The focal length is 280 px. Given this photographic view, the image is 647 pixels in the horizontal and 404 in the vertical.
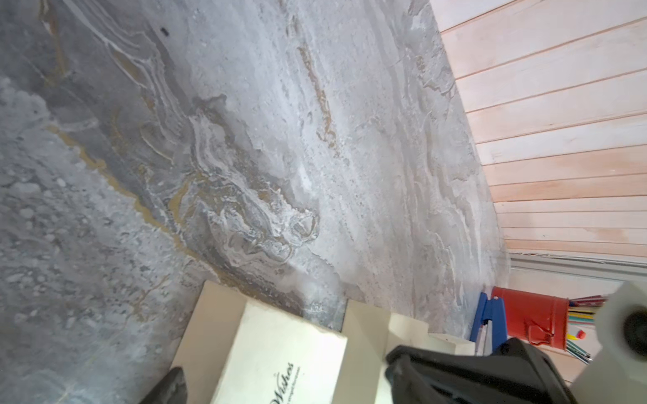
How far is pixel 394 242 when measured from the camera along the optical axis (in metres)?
0.279

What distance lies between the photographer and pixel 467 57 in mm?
393

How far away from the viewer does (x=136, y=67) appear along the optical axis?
0.105 metres

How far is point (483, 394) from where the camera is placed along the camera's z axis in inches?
6.09

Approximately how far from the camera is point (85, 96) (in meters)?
0.092

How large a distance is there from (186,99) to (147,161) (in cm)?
3.2

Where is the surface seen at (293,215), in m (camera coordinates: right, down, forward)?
(-0.020, 0.008, 0.172)

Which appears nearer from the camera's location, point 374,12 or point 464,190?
point 374,12

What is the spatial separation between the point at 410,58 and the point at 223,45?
0.224 meters

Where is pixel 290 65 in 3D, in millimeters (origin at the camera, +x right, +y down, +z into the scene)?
(-21, -76, 170)

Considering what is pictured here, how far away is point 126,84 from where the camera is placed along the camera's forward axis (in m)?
0.102

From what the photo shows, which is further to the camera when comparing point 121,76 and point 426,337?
point 426,337

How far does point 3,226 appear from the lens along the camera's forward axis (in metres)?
0.075

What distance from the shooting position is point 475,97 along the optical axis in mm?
446

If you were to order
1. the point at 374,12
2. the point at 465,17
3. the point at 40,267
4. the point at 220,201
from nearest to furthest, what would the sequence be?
the point at 40,267 < the point at 220,201 < the point at 374,12 < the point at 465,17

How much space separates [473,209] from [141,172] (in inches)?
19.68

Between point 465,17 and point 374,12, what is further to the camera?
point 465,17

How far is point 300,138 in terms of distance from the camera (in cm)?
17.7

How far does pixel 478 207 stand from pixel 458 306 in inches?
6.70

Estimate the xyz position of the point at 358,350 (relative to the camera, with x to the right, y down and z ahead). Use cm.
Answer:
(2.4, 10.0, 20.0)

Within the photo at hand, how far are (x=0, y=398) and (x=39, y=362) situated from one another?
12mm

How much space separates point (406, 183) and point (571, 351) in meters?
0.516

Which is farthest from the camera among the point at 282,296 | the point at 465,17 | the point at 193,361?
the point at 465,17
